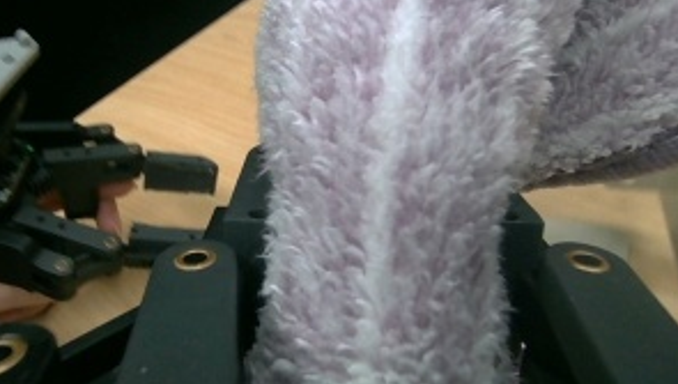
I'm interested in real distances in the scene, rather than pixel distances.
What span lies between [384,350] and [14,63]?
0.23 metres

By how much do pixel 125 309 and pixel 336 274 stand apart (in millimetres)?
257

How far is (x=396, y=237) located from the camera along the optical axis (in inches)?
2.53

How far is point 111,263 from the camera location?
223mm

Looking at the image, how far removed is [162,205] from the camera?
1.113ft

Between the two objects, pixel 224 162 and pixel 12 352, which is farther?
pixel 224 162

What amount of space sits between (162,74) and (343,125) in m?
0.45

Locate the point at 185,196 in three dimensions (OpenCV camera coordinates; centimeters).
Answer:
(-10.6, 0.3, 34.2)

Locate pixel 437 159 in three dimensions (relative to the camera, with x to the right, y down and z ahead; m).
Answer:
(0.013, -0.004, 0.066)

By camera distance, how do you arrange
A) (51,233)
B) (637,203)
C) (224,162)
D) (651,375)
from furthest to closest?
(224,162)
(637,203)
(51,233)
(651,375)

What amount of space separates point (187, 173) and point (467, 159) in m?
0.23

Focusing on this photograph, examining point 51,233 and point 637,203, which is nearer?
point 51,233

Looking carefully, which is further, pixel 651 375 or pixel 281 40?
pixel 281 40

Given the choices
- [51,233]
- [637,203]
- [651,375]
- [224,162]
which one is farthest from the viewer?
[224,162]

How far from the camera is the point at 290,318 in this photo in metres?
0.07

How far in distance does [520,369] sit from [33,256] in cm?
20.5

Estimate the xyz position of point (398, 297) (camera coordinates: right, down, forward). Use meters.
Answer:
(0.007, 0.013, 0.064)

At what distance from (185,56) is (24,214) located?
31.2 cm

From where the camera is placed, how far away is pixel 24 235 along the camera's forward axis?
213 mm

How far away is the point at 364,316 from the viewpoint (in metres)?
0.06

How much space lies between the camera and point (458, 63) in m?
0.07

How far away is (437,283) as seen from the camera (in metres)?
0.07

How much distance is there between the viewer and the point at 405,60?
0.218ft
